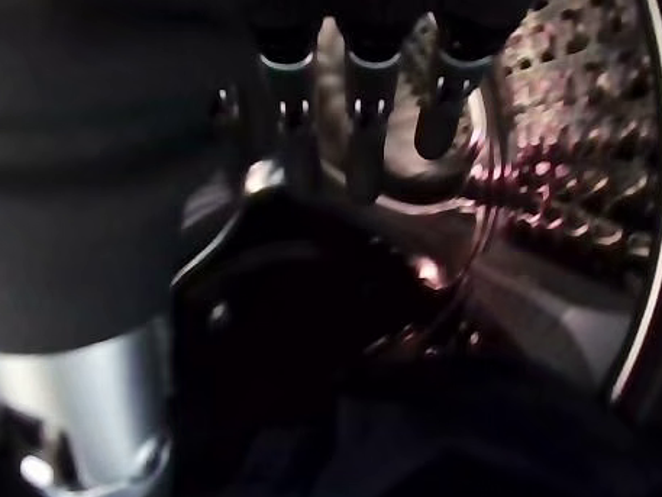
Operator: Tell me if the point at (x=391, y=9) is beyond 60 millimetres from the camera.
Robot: Yes
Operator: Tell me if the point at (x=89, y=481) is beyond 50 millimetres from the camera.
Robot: Yes
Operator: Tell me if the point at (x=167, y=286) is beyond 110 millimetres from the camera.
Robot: No
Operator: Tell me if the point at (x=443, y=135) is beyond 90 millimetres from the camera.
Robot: Yes
